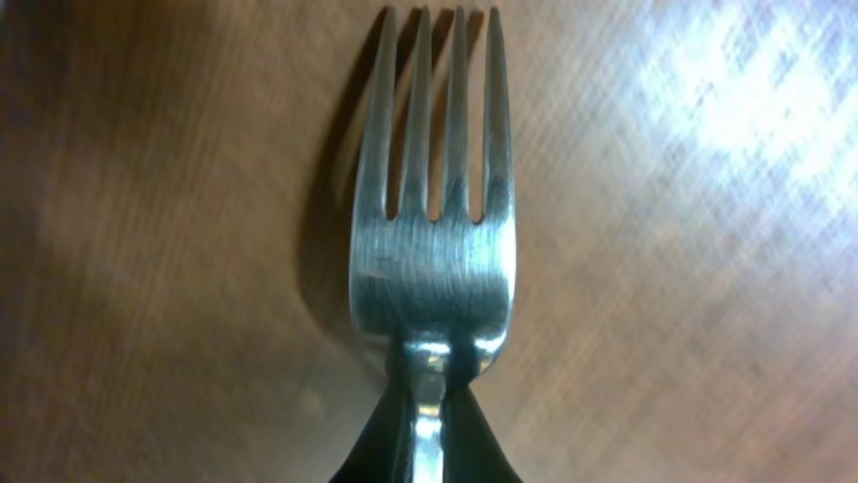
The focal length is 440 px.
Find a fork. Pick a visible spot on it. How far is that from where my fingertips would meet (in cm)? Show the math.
Where the fingertips would meet: pixel (424, 399), depth ≈ 9.5 cm
Fork: pixel (431, 267), depth ≈ 7.5 cm
Ahead = object depth - fingertip depth = 7.5 - 9.5 = -2.0 cm
Right of the fingertips ≈ 0.1 cm
Down from the fingertips ≈ -3.0 cm
Distance = sqrt(ahead^2 + right^2 + down^2) = sqrt((-2.0)^2 + 0.1^2 + (-3.0)^2) = 3.6 cm
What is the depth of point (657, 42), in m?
0.075
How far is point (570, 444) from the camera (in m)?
0.105
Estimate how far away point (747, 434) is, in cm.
10.8
